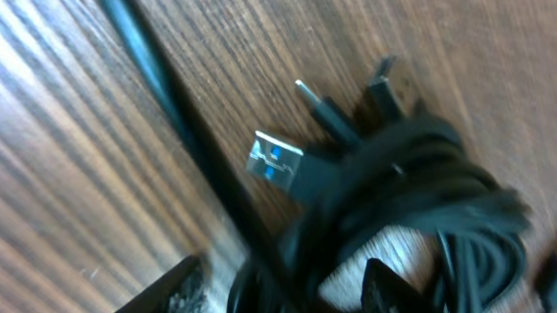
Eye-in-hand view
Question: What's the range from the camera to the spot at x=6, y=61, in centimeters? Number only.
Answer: 7.4

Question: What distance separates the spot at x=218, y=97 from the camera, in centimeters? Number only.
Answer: 8.1

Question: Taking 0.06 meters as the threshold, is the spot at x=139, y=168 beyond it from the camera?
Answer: Yes.

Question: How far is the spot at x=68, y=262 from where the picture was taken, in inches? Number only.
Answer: 3.7

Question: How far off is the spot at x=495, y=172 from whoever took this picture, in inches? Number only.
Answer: 3.8

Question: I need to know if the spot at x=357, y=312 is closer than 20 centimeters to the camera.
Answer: Yes.

